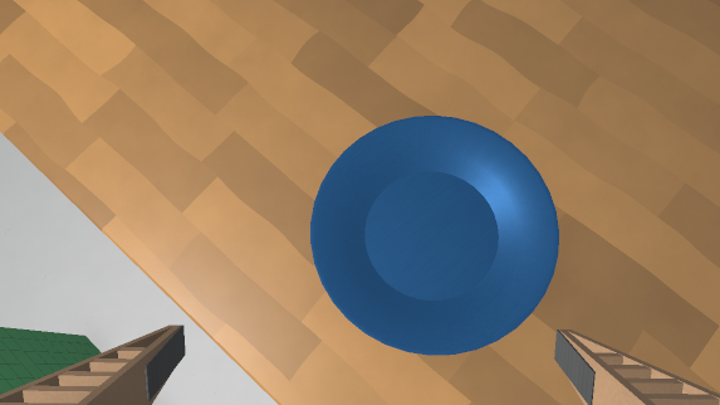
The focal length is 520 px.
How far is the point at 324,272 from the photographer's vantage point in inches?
13.57

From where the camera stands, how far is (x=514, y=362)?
1.113 feet

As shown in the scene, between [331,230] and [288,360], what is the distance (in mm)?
92

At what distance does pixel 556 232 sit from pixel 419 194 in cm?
9.7

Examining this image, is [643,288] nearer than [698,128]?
Yes

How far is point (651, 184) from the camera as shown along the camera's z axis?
1.215 feet

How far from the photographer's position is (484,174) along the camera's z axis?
1.217ft

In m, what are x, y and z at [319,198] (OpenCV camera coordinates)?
(-0.028, -0.003, 0.360)

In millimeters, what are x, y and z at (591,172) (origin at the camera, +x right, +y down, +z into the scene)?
(169, -22, 376)

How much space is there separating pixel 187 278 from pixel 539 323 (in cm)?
24.7

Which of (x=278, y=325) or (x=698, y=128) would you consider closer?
(x=278, y=325)

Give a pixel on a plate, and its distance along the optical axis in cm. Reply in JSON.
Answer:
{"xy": [435, 235], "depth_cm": 36.5}

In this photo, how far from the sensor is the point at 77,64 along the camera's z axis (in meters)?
0.432

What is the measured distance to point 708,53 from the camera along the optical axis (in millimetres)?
399

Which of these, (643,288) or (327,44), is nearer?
(643,288)

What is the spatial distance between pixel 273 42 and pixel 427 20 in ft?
0.419

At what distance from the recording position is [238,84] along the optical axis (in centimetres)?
41.6

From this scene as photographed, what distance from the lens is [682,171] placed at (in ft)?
1.219
